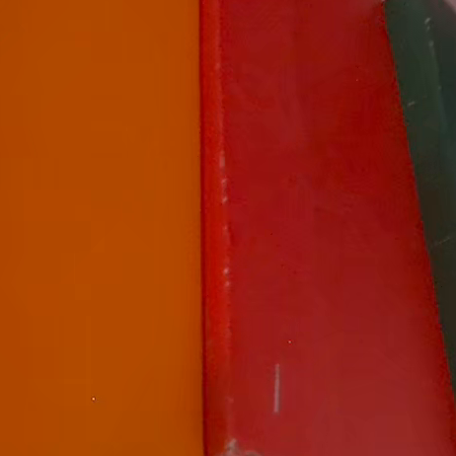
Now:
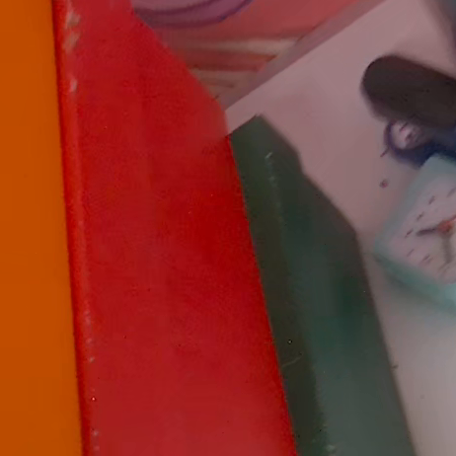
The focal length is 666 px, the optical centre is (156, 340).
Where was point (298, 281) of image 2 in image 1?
[455, 157]
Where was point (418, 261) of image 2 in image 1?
out of view
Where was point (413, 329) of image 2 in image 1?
out of view
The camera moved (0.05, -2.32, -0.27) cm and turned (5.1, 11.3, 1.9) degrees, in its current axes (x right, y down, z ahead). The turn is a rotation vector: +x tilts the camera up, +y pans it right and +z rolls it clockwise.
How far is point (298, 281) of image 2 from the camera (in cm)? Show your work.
Match in image 1: (455, 157)
Lens distortion: small, but non-square pixels can throw off triangulation
Estimated depth ≈ 30.3 cm
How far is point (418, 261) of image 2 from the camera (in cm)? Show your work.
Match in image 1: out of view, so can't triangulate
Estimated depth ≈ 35.8 cm
